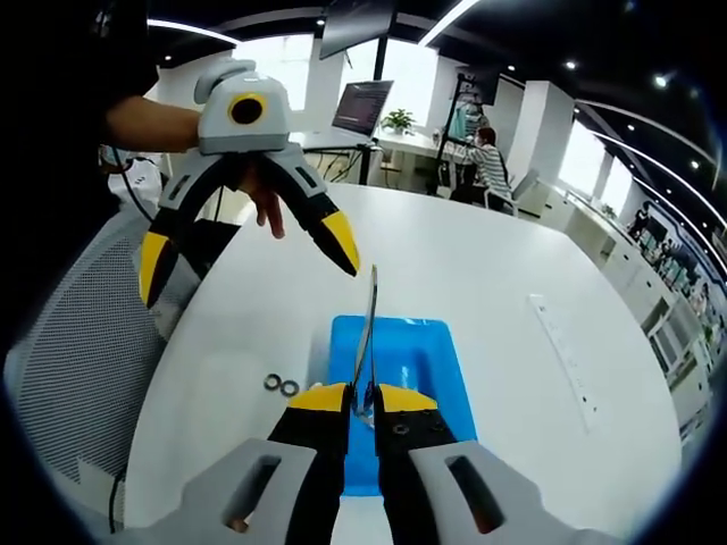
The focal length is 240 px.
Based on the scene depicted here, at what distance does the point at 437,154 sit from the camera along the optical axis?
1.681 m

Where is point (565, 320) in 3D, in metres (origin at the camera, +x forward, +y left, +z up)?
(0.354, -0.402, -0.087)

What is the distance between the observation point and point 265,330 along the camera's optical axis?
26.8 cm

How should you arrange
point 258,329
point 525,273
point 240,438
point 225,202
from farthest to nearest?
point 225,202, point 525,273, point 258,329, point 240,438

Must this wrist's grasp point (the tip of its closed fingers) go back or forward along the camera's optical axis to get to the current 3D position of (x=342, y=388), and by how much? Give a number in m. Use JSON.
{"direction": "back", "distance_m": 0.024}

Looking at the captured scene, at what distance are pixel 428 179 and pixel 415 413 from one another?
2841 millimetres

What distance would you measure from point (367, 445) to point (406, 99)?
4458mm

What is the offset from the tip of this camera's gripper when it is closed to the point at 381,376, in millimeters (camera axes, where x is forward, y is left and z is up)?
(119, -13, -45)

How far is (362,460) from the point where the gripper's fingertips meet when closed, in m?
0.113

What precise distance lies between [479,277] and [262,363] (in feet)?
1.278

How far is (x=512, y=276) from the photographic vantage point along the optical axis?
0.443m

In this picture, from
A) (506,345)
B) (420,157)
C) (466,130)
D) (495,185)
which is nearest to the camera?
(506,345)

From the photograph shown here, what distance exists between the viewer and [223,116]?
122mm

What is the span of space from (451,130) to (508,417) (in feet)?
6.241

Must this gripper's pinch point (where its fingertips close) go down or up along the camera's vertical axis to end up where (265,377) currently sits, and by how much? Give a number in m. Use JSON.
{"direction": "down", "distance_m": 0.043}

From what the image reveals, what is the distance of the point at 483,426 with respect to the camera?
20.4 cm

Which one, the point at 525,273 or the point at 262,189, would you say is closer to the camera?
the point at 262,189

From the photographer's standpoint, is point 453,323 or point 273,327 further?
point 453,323

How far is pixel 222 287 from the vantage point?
1.007 ft

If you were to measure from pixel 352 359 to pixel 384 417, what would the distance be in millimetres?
183

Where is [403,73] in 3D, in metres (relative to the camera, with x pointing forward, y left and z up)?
(2.917, -0.647, 3.451)

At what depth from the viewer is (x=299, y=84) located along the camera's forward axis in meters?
3.008

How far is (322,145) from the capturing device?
0.657m

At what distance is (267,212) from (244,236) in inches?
8.97

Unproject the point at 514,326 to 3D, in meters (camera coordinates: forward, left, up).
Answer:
(0.329, -0.240, -0.079)

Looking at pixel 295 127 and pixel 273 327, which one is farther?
pixel 295 127

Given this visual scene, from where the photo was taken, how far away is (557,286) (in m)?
0.445
